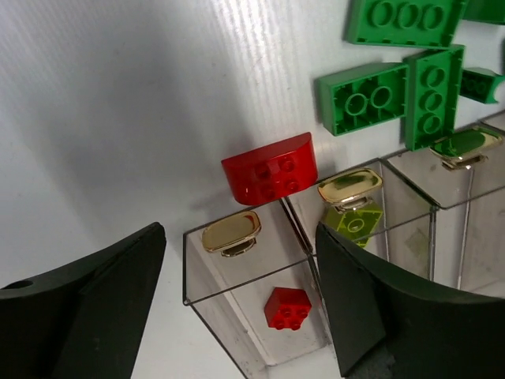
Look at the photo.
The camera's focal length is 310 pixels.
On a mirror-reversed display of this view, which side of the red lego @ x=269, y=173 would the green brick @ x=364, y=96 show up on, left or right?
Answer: left
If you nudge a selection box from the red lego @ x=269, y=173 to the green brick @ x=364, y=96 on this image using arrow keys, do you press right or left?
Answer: right
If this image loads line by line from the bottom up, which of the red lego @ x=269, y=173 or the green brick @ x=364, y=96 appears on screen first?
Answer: the red lego
